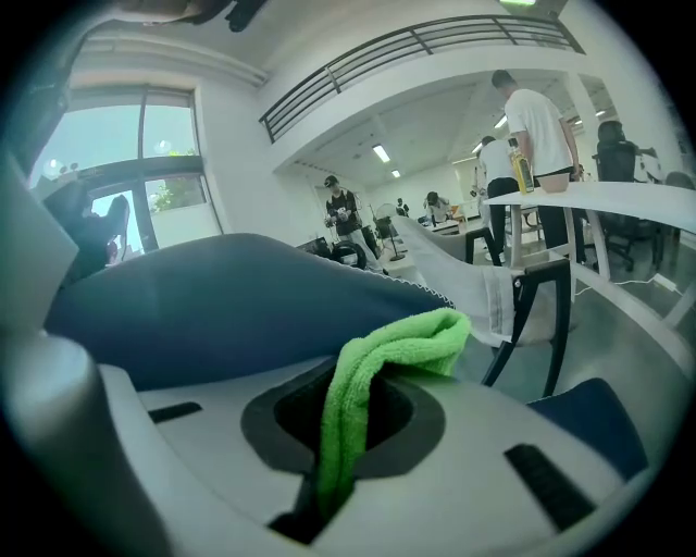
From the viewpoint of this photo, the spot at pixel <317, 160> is three hundred seven centimetres away.
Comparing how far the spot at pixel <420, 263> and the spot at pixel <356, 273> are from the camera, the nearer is the spot at pixel <356, 273>.
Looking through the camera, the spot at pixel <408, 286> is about seventeen centimetres away.
